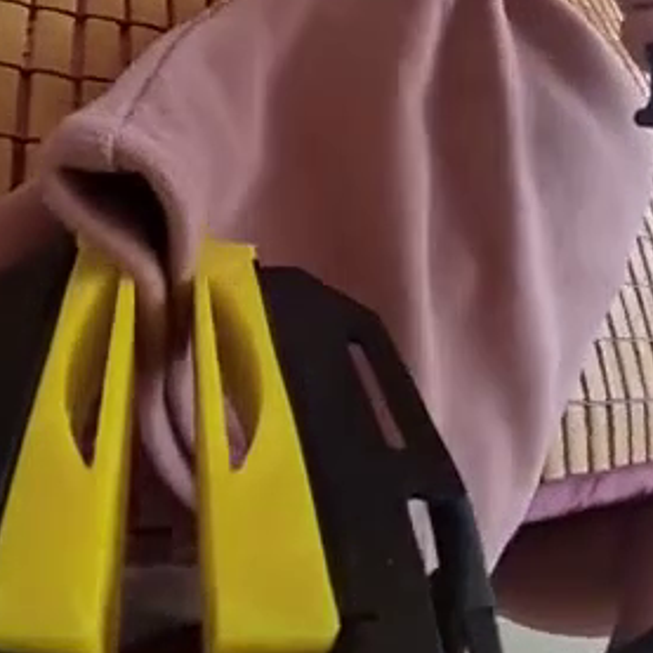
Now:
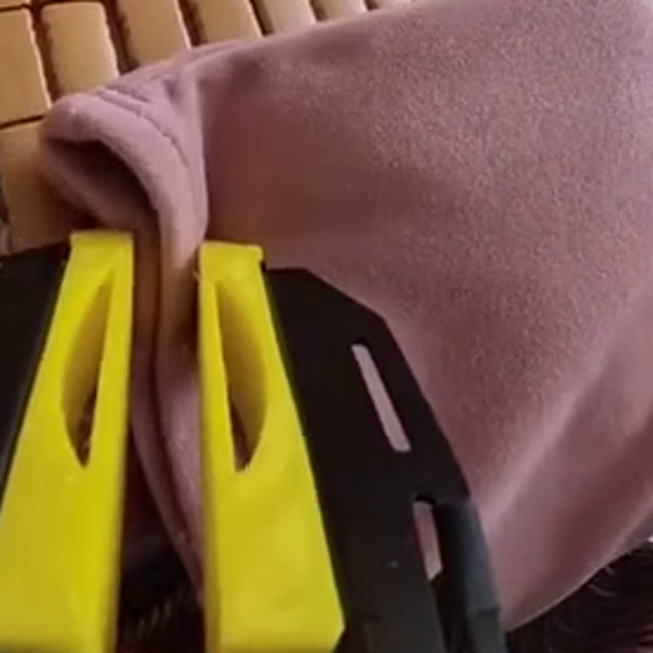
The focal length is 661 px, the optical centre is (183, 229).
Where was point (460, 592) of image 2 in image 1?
on the gripper
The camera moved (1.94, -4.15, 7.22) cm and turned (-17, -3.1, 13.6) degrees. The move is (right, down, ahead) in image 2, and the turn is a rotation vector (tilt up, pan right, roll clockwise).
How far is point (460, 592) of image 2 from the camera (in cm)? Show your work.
In image 1: it moves with the camera, so can't triangulate
Depth ≈ 6.4 cm
